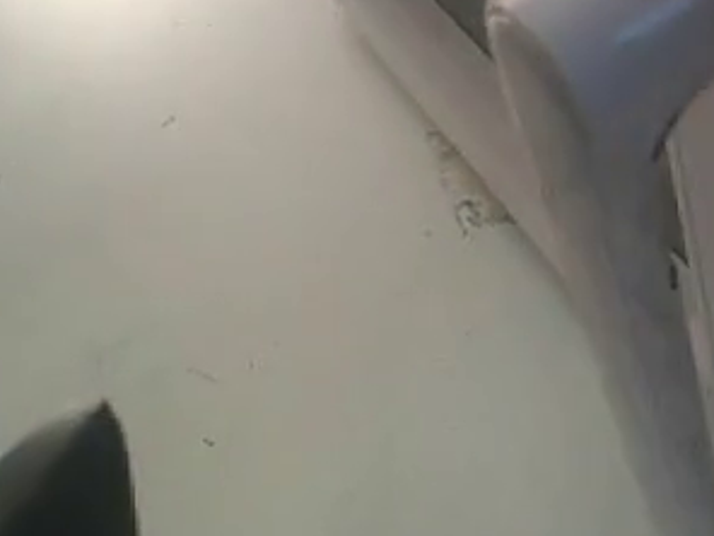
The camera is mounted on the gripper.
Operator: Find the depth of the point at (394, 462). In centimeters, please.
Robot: Around 35.6 cm
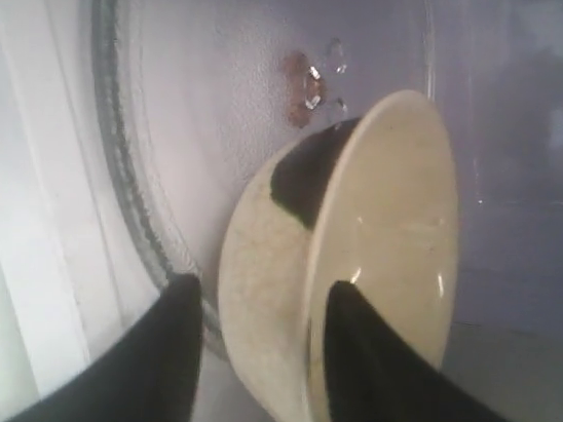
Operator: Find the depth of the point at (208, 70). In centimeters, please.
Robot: Around 18.5 cm
